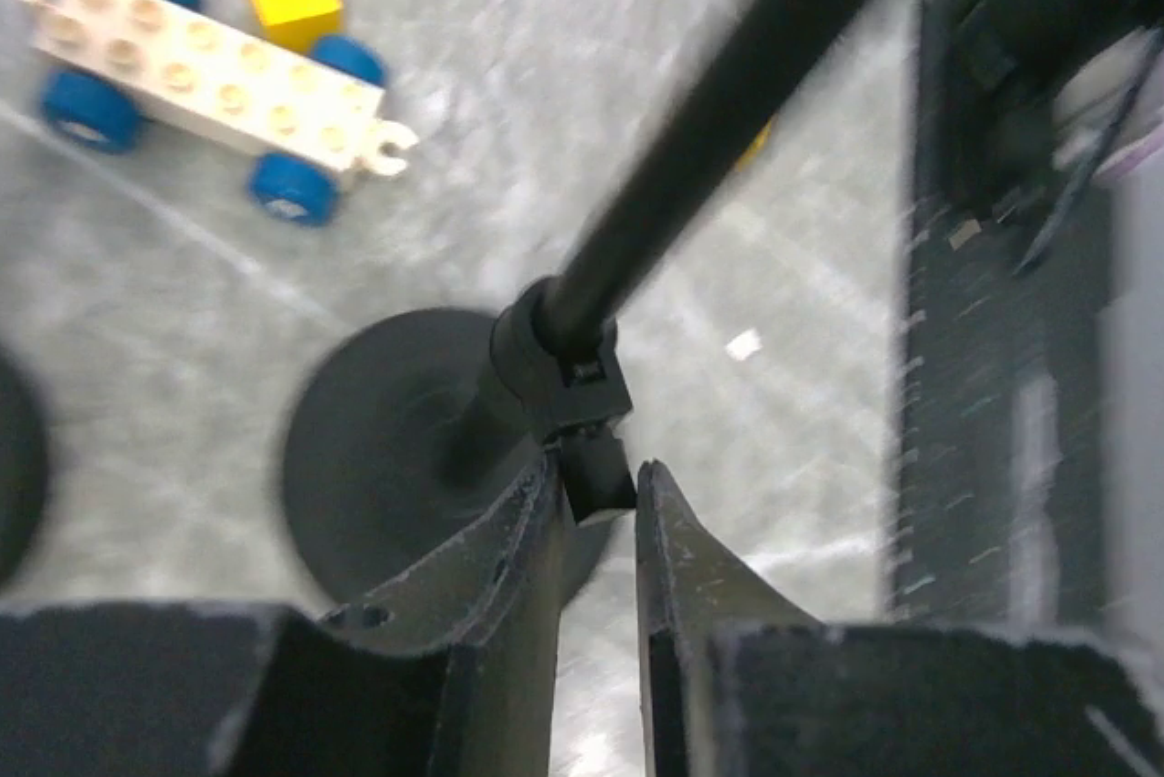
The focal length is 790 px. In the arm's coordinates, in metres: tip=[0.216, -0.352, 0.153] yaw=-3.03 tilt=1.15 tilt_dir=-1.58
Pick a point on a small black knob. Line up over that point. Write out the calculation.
Small black knob: pixel (594, 465)
Spot straight below the gripper: (605, 474)
Offset right in the image ≈ -0.006 m
Offset up in the image ≈ 0.000 m
Image right, in the arm's axes = (cos(yaw), sin(yaw)) = (cos(-3.03), sin(-3.03)) = (-0.994, -0.111)
Image up, in the arm's axes = (-sin(yaw), cos(yaw)) = (0.111, -0.994)
Move = offset right × image right + offset up × image up = -0.006 × (-0.994, -0.111) + 0.000 × (0.111, -0.994) = (0.006, 0.001) m
New position = tip + move = (0.216, -0.352) + (0.006, 0.001) = (0.222, -0.351) m
Length of the move = √(0.006² + 0.001²) = 0.006 m
Lined up to begin with (within 0.02 m)? 0.006 < 0.02, so yes
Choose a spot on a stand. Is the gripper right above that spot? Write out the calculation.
Stand: pixel (697, 130)
Spot straight below the gripper: (605, 474)
Offset right in the image ≈ -0.009 m, after correcting for the viewing angle (in raw pixels, the point is right of the landing spot)
Offset up in the image ≈ 0.027 m
Image right, in the arm's axes = (cos(yaw), sin(yaw)) = (cos(-3.03), sin(-3.03)) = (-0.994, -0.111)
Image up, in the arm's axes = (-sin(yaw), cos(yaw)) = (0.111, -0.994)
Move = offset right × image right + offset up × image up = -0.009 × (-0.994, -0.111) + 0.027 × (0.111, -0.994) = (0.012, -0.026) m
New position = tip + move = (0.216, -0.352) + (0.012, -0.026) = (0.228, -0.378) m
Length of the move = √(0.012² + (-0.026)²) = 0.029 m
Lined up (within 0.02 m)? 0.029 ≥ 0.02, so no
